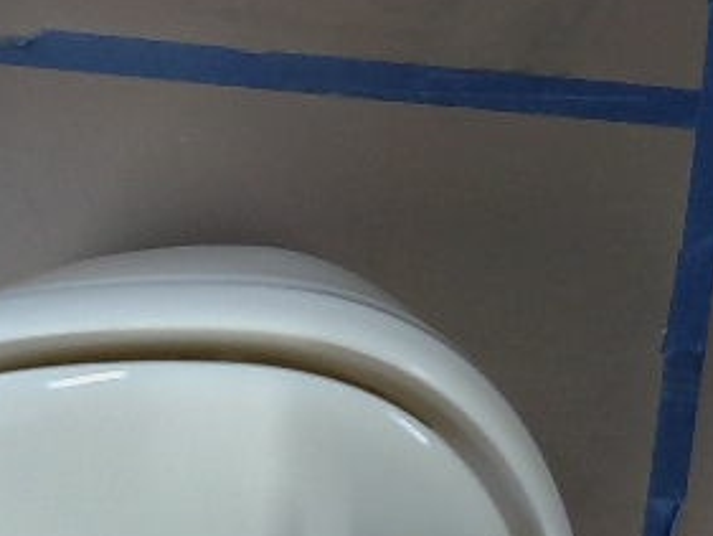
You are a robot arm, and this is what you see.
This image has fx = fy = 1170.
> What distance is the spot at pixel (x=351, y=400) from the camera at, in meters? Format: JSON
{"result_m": 0.166}
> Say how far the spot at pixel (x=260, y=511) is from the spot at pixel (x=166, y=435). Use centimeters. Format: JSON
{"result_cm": 1.8}
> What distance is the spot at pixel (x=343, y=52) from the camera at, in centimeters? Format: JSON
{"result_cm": 29.7}
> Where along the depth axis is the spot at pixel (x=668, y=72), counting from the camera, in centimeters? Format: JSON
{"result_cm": 30.3}
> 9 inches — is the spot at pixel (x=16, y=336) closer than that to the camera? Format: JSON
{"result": true}
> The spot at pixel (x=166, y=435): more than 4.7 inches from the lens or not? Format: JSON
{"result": true}
